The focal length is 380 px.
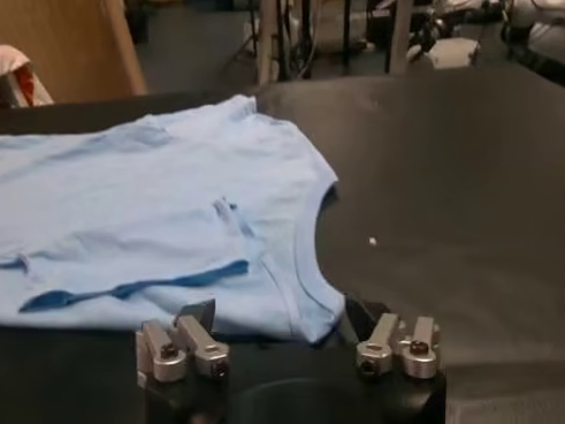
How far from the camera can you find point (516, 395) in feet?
0.665

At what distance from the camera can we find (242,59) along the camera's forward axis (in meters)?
3.556

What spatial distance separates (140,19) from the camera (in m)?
4.598

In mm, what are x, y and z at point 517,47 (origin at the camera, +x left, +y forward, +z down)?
(-967, 1611, -676)

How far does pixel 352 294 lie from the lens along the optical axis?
0.264 meters

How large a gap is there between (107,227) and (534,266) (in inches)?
13.12

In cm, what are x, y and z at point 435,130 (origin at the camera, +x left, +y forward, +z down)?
(-17.5, 44.3, -9.3)

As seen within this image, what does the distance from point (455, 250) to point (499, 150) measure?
0.173 meters

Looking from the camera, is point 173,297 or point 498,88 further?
point 498,88

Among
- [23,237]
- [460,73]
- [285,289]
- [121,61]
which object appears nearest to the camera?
[285,289]

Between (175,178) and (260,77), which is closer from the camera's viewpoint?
(175,178)

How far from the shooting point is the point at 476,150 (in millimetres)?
405

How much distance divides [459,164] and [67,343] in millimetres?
375

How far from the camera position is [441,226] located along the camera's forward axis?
0.313 m

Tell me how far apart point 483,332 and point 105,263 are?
0.273 meters

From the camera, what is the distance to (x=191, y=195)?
1.214 ft

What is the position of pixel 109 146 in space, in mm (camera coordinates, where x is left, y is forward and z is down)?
(217, 466, -82)

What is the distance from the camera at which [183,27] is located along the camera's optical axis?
4.802 m

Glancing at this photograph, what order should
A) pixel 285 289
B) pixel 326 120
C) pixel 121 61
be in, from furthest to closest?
pixel 121 61, pixel 326 120, pixel 285 289

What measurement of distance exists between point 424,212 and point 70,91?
1942 millimetres

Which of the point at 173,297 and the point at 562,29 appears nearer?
the point at 173,297

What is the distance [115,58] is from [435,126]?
1.826m

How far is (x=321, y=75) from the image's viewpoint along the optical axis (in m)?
3.034
